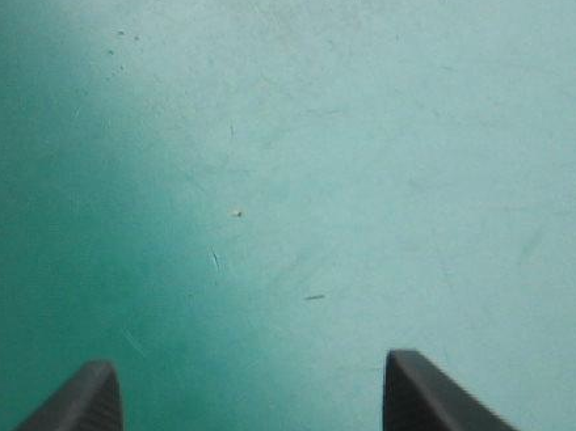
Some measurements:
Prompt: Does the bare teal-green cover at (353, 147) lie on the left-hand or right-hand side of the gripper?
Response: Right

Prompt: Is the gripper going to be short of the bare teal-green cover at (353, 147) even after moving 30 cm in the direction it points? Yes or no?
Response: No

